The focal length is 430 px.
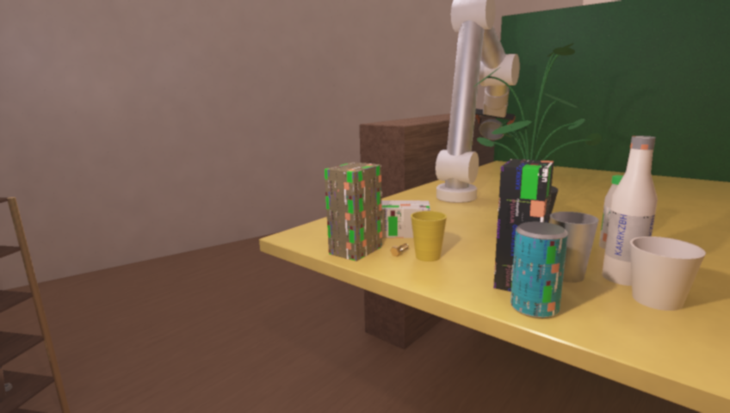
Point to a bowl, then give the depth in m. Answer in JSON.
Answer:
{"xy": [489, 128], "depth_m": 1.473}

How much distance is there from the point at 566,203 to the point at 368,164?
24.87 inches

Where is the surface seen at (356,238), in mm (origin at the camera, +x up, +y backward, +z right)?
(-60, -787, -15)

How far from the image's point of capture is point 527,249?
568mm

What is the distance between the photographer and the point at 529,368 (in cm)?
169.1

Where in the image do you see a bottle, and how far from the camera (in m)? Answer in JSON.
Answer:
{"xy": [630, 211], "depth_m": 0.648}

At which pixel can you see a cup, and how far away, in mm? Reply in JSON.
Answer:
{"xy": [576, 242], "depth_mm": 665}

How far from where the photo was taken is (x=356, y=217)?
778 mm

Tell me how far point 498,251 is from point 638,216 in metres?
0.215

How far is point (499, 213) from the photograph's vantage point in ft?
2.109

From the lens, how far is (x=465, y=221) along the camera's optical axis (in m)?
1.017

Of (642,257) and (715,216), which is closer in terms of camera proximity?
(642,257)

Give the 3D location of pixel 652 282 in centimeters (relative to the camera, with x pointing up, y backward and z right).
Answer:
(-10.7, -59.5, 40.2)

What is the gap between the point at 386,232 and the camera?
36.05 inches

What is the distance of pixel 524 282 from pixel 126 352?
1.882 m

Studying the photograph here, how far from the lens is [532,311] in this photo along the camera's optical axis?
58.4 cm

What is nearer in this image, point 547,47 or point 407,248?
point 407,248

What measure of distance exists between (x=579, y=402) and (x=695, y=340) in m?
1.164

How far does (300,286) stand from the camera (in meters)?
2.457

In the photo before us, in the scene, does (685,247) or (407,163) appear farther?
(407,163)
